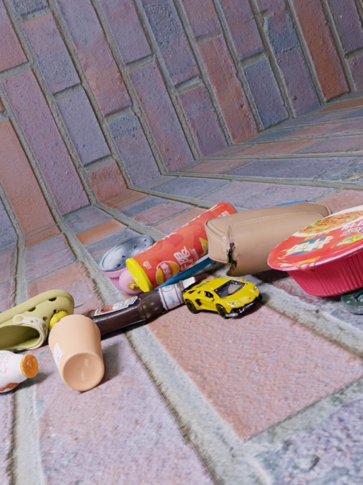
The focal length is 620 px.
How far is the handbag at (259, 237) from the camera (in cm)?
97.7
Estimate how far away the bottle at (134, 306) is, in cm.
102.7
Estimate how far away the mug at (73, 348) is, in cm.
88.1
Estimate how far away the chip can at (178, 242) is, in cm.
110.5
